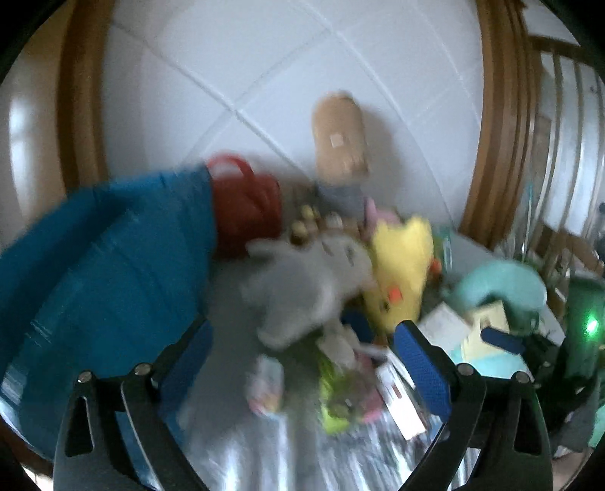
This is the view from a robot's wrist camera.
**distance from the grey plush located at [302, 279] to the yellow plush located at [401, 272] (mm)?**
They're about 177 mm apart.

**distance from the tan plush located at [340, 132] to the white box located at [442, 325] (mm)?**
They're about 510 mm apart.

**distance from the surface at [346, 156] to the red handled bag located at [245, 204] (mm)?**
They're about 287 mm apart.

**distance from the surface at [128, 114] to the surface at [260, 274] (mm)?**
They're about 648 mm apart.

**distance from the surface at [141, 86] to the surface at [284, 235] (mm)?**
They're about 667 mm apart.

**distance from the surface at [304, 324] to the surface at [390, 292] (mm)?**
They're about 162 mm apart.

